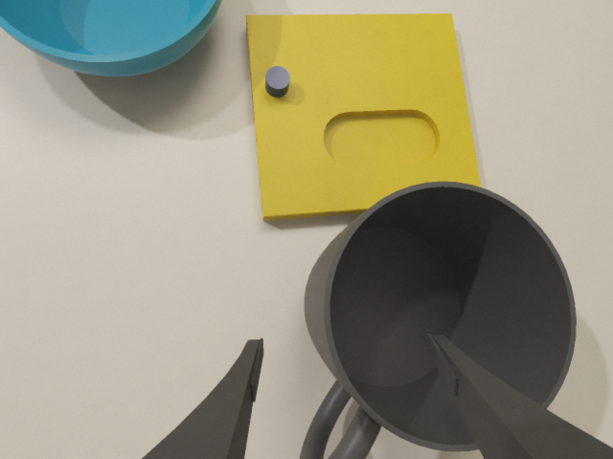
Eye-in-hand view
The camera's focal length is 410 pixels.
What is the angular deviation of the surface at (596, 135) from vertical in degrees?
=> ~90°
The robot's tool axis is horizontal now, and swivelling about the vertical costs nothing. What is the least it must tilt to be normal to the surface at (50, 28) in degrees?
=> ~44°
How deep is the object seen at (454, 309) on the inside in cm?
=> ~7.5 cm
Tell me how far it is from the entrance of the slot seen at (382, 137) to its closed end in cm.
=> ~0.6 cm
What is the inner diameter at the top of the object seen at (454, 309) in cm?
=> ~8.7 cm
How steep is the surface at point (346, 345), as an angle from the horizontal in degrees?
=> ~0°
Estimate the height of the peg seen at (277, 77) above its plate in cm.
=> ~0.9 cm
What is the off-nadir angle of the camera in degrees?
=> ~12°
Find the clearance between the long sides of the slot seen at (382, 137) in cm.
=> ~3.1 cm
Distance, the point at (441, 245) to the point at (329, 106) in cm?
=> ~9.4 cm
